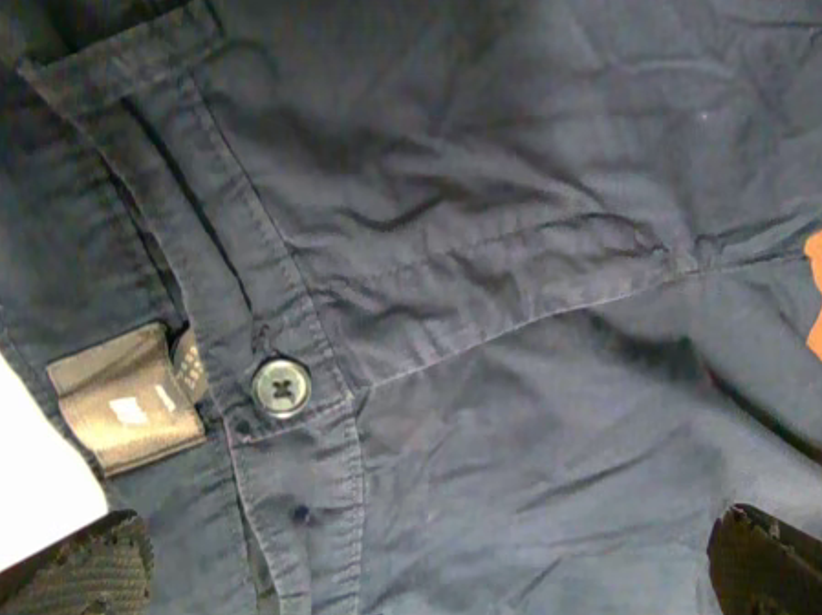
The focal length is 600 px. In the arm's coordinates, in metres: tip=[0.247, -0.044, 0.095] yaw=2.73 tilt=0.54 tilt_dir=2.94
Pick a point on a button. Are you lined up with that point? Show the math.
Button: at (279, 379)
Spot straight below the gripper: (251, 334)
Error right in the picture ≈ 0.007 m
Error up in the picture ≈ -0.016 m
Picture right, in the arm's axes = (cos(yaw), sin(yaw)) = (cos(2.73), sin(2.73)) = (-0.916, 0.400)
Picture up, in the arm's axes = (-sin(yaw), cos(yaw)) = (-0.400, -0.916)
Move = error right × picture right + error up × picture up = 0.007 × (-0.916, 0.400) + (-0.016) × (-0.400, -0.916) = (0.000, 0.017) m
New position = tip + move = (0.247, -0.044) + (0.000, 0.017) = (0.247, -0.027) m
Length of the move = √(0.000² + 0.017²) = 0.017 m
Lined up (within 0.02 m)? 0.017 < 0.02, so yes
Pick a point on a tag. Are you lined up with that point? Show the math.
Tag: at (125, 403)
Spot straight below the gripper: (251, 334)
Error right in the picture ≈ -0.037 m
Error up in the picture ≈ -0.015 m
Picture right, in the arm's axes = (cos(yaw), sin(yaw)) = (cos(2.73), sin(2.73)) = (-0.916, 0.400)
Picture up, in the arm's axes = (-sin(yaw), cos(yaw)) = (-0.400, -0.916)
Move = error right × picture right + error up × picture up = -0.037 × (-0.916, 0.400) + (-0.015) × (-0.400, -0.916) = (0.040, -0.001) m
New position = tip + move = (0.247, -0.044) + (0.040, -0.001) = (0.287, -0.045) m
Length of the move = √(0.040² + (-0.001)²) = 0.040 m
Lined up (within 0.02 m)? 0.040 ≥ 0.02, so no
